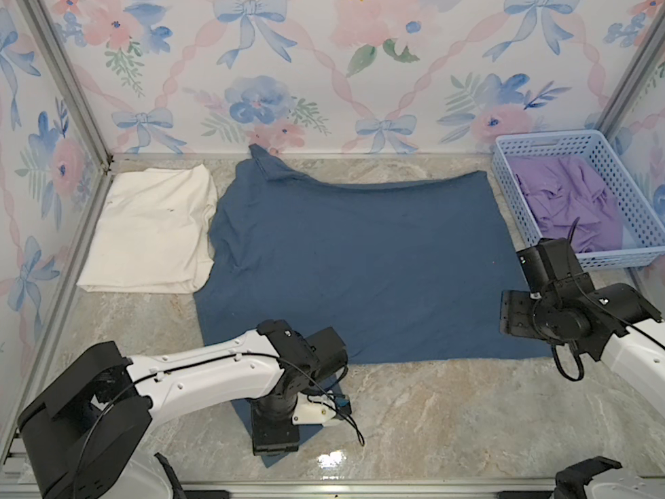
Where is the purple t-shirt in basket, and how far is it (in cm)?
(561, 193), 113.1 cm
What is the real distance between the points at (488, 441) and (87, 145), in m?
1.044
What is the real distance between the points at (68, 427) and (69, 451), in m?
0.021
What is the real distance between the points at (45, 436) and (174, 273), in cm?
55.7
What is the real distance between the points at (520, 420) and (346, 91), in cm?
73.1
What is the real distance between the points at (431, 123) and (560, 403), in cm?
64.7
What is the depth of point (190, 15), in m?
0.988
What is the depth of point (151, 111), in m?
1.167
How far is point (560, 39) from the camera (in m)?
1.031
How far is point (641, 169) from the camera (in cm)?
108.3
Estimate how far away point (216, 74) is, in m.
1.087
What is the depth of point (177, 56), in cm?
105.5
